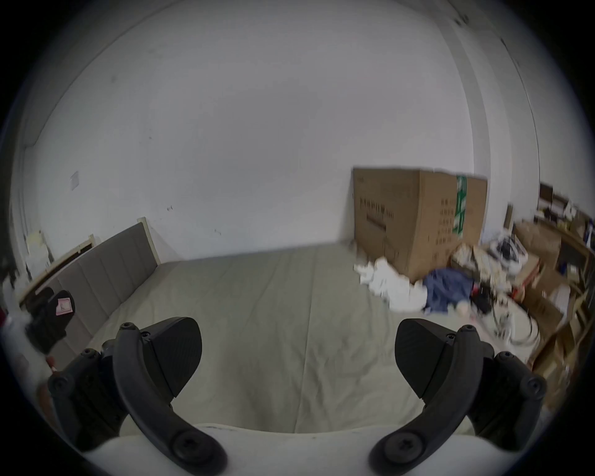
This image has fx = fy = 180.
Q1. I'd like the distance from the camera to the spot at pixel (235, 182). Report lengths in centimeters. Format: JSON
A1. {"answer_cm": 101}

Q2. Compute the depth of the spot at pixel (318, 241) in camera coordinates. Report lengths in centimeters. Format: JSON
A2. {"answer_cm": 120}

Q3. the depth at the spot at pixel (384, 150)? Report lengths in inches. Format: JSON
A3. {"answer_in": 40}

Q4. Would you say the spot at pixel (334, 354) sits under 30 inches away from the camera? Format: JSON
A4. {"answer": true}

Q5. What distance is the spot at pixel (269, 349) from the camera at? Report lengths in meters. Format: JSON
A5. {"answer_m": 0.46}

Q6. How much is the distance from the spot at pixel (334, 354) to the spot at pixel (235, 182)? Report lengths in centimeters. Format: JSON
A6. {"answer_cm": 102}

